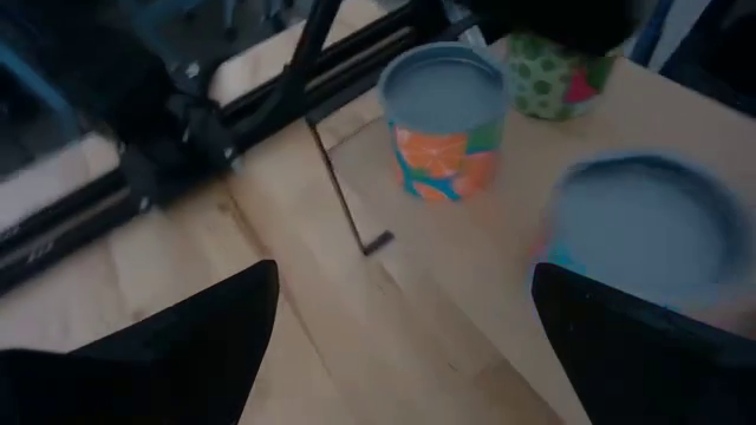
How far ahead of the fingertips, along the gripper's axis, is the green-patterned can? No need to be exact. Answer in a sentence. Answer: Depth-wise, along the approach, the green-patterned can lies in front of the fingers by 12 cm.
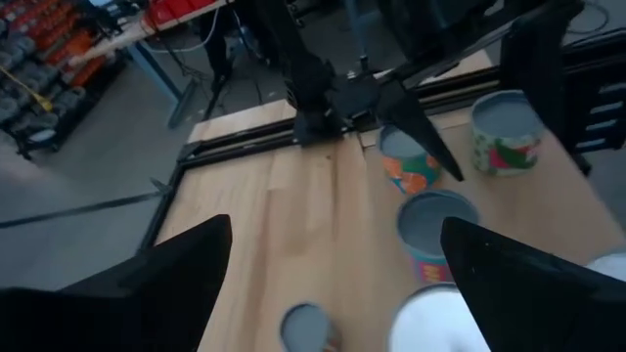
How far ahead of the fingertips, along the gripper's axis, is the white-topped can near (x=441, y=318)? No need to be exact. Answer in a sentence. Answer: Depth-wise, along the approach, the white-topped can near (x=441, y=318) lies in front of the fingers by 4 cm.
